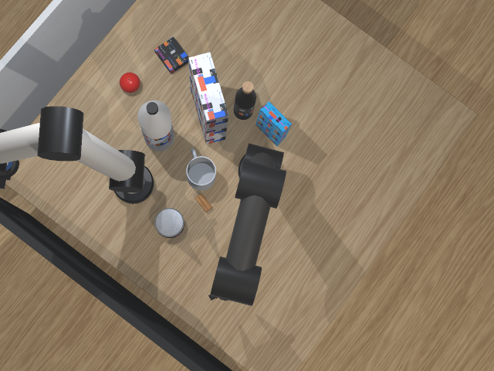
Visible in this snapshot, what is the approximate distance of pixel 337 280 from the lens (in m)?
2.085

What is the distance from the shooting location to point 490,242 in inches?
109.90

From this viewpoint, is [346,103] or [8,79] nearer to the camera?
[8,79]

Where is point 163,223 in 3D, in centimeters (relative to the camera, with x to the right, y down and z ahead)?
(-24.1, 11.0, 204.8)

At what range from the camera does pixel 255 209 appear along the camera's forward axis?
65.67 inches

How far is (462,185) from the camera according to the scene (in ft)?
9.268

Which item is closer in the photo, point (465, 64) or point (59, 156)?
point (59, 156)

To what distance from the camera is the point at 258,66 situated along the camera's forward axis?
2.186m

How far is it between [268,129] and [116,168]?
0.509 meters

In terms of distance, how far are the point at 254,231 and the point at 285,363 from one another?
550 millimetres

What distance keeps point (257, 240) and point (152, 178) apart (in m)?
0.518

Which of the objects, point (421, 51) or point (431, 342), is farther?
point (421, 51)

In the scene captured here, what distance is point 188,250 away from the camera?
2.074 metres

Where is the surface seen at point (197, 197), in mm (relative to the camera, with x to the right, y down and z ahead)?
(-146, 35, 2088)

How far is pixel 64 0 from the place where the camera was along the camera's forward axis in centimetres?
198.5

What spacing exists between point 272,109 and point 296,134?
19.3 cm

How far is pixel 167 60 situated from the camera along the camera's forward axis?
2.143 meters
